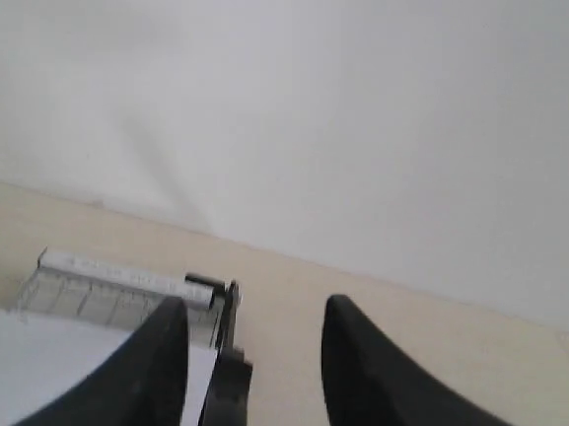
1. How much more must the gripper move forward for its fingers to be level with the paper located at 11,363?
Only counting the approach direction, the paper located at 11,363 is forward of the fingertip plane by 20.5 cm.
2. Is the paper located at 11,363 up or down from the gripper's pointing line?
In gripper coordinates, the vertical direction toward the paper located at 11,363 is down.
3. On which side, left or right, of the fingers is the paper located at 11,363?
To line up with the paper located at 11,363, the gripper must shift left.
